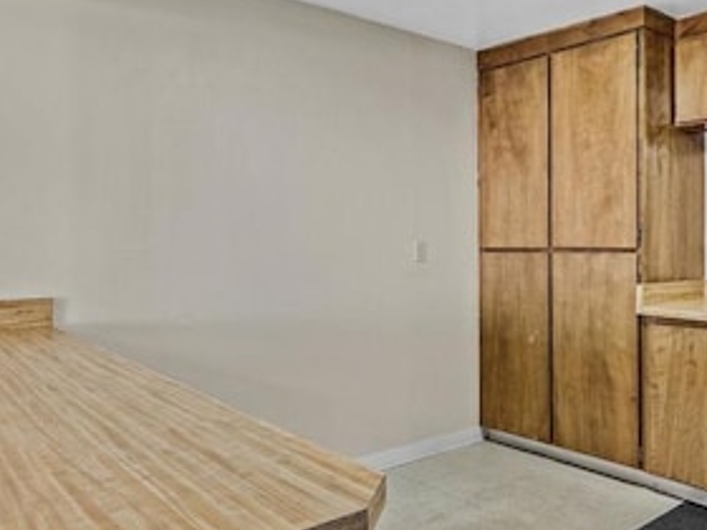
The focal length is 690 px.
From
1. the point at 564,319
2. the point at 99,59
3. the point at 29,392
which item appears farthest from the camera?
the point at 564,319

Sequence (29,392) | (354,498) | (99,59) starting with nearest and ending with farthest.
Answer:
(354,498), (29,392), (99,59)

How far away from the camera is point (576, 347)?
3.50m

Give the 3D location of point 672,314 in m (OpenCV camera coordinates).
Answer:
(1.47, 0.23, 2.95)

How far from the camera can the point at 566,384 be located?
3550 millimetres

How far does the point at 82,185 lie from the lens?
2.87 m

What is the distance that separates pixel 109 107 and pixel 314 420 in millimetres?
1637

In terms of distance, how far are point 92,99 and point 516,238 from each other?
2178mm

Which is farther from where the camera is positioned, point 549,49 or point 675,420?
point 549,49

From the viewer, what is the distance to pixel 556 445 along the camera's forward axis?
11.9 feet

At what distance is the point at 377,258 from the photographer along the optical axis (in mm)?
3645

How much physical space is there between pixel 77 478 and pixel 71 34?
87.6 inches

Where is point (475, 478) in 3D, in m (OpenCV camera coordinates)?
(0.64, 1.07, 3.45)

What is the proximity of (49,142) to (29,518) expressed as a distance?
7.02 ft

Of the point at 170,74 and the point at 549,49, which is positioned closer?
the point at 170,74

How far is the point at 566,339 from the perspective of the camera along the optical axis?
3.55 meters

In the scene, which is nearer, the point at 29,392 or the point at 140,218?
the point at 29,392

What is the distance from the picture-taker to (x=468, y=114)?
4.02 metres

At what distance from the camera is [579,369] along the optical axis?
3486 millimetres

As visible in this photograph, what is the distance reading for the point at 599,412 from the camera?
3.37 m

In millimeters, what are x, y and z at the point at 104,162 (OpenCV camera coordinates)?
(-908, -398, 2913)

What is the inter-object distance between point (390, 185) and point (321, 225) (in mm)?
466

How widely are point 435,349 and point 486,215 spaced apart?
2.76ft
